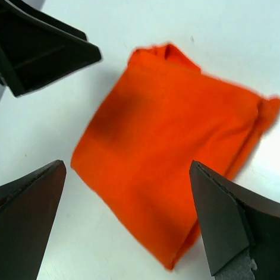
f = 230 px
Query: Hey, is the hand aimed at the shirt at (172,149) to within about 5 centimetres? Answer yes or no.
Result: No
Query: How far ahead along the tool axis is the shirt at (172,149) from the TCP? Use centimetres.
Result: Around 8.1 centimetres to go.
